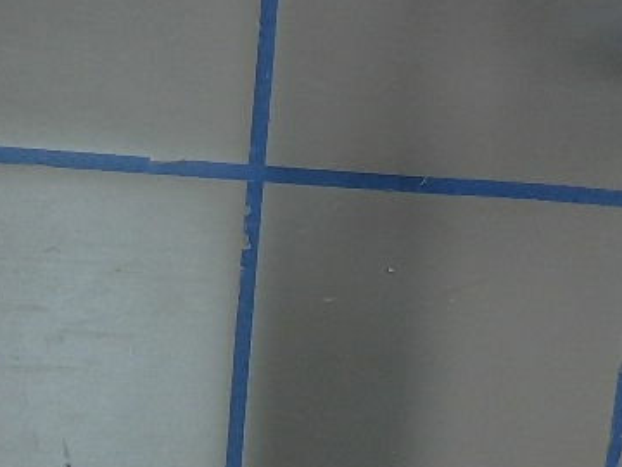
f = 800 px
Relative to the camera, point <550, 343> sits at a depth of 51 centimetres.
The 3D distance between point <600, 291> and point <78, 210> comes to 32 centimetres.
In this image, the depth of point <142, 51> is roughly 46 centimetres.
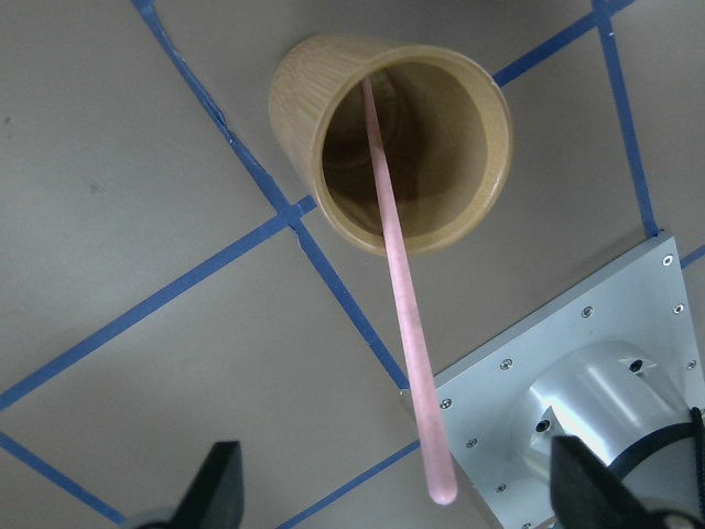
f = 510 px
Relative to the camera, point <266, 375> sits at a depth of 38 centimetres.
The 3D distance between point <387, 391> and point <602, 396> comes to 17 centimetres.
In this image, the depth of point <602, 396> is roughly 41 centimetres.
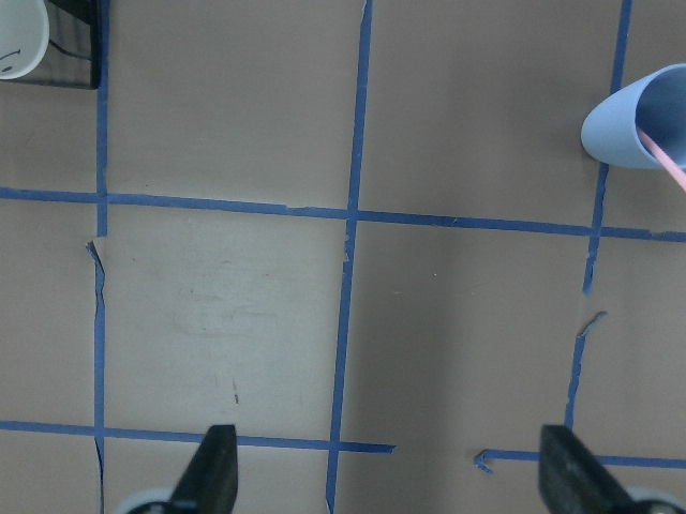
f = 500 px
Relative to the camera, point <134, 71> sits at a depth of 46 centimetres.
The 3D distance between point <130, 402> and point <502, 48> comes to 50 centimetres.
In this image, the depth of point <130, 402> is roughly 50 centimetres.
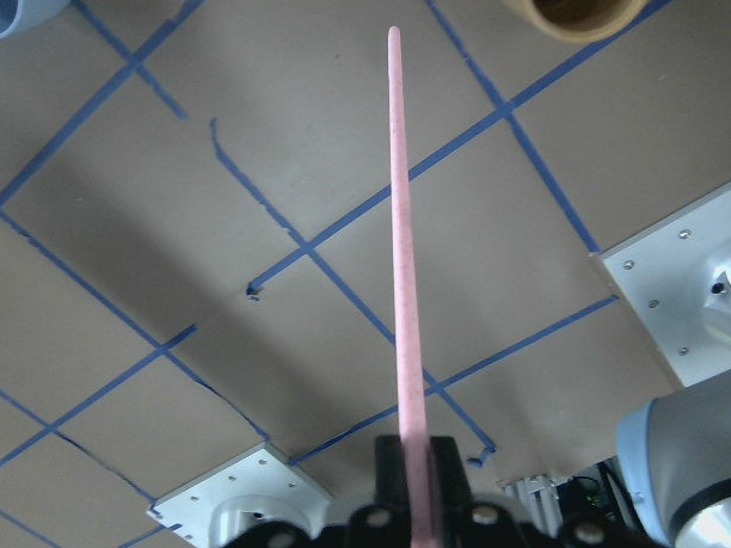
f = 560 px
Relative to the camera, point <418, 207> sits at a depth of 56 centimetres.
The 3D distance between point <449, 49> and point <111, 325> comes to 49 centimetres.
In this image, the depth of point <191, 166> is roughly 55 centimetres.
